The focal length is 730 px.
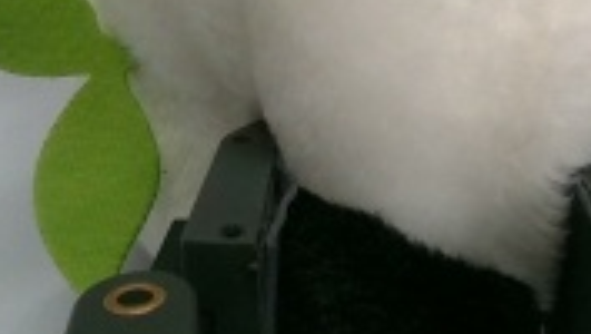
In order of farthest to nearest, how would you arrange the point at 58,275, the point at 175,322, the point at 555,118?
the point at 58,275 → the point at 555,118 → the point at 175,322

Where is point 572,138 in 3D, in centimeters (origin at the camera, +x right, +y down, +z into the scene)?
(3.8, -0.4, 9.7)

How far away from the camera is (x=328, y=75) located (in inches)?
4.19

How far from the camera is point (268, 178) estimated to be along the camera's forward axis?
89 millimetres

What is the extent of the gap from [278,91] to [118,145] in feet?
0.14

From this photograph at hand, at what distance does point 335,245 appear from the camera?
4.17 inches

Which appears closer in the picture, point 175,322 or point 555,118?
point 175,322

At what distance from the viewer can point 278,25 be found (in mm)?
108

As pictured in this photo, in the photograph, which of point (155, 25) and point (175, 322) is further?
point (155, 25)

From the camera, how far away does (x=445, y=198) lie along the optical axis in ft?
0.37

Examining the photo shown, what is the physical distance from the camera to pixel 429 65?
104 millimetres

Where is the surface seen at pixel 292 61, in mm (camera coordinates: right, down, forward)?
(0, -16, 109)

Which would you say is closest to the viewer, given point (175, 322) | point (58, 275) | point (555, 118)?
point (175, 322)

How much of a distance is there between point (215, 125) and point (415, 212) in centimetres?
3.4

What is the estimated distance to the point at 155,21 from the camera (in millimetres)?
108

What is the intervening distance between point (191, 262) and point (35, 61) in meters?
0.06

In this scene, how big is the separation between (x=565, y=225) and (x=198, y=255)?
4.7 centimetres

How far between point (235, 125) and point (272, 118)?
17 mm

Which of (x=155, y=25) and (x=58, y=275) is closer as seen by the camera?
(x=155, y=25)

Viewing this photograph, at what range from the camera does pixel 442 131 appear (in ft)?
0.35

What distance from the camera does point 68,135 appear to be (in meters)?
0.13

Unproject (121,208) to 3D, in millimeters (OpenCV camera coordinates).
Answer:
(-31, 7, 133)
